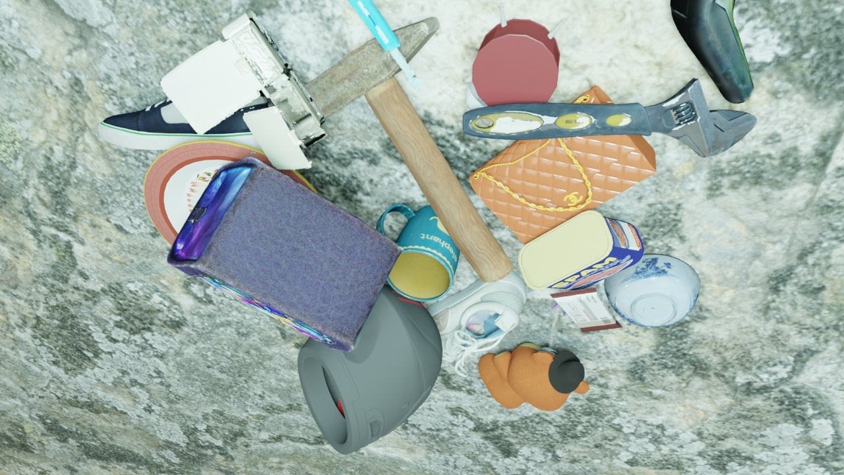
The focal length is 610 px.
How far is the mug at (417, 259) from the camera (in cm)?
74.0
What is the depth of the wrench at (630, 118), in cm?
58.3
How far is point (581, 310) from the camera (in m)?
0.772
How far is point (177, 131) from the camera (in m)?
0.680
